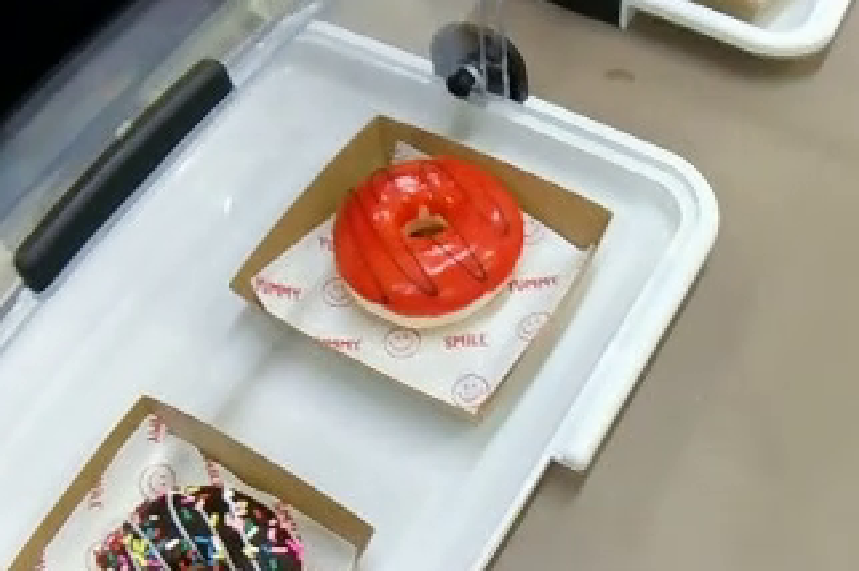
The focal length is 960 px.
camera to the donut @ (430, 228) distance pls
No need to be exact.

I'd estimate 46 cm.

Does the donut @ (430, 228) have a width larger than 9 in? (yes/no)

No

